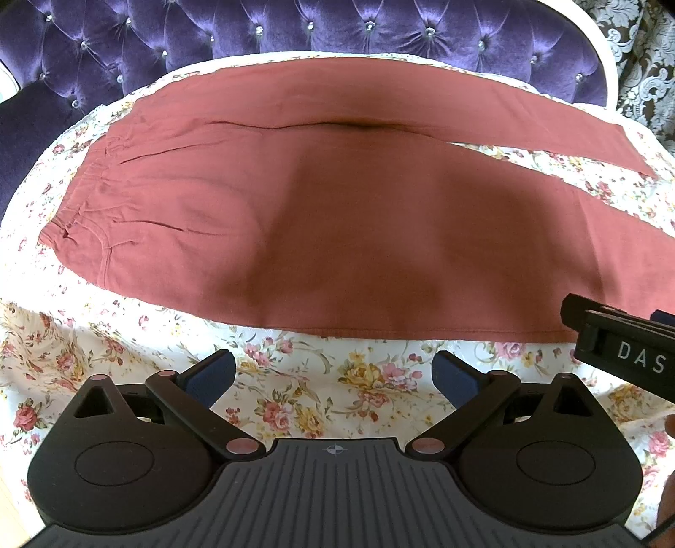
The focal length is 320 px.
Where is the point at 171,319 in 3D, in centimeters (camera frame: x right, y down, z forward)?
(-12.9, 3.0, 22.5)

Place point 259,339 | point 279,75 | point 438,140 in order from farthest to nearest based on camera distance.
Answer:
point 279,75, point 438,140, point 259,339

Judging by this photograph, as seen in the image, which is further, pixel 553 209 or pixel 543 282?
pixel 553 209

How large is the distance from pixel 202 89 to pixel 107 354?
0.36 m

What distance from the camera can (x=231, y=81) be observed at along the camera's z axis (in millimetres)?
362

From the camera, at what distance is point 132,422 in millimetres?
62

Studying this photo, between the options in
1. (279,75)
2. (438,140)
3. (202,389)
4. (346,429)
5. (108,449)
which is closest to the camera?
(108,449)

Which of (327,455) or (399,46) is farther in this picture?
(399,46)

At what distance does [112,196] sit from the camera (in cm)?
26.3

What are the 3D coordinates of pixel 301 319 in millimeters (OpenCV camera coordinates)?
(-22, 26, 211)

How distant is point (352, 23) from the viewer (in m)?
0.39

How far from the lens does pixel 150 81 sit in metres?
0.45

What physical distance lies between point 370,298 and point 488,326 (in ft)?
0.29

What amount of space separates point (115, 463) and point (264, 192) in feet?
0.78

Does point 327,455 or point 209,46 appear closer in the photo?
point 327,455

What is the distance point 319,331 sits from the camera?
0.21m

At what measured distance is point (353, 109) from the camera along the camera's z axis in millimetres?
307

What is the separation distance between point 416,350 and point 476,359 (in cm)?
4.7

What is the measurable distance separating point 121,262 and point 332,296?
0.19 metres

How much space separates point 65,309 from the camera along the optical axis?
0.23 meters

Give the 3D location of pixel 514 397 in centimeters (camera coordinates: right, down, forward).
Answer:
(5.4, 3.4, 7.8)

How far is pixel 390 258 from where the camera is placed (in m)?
0.23

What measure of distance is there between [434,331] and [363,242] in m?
0.08
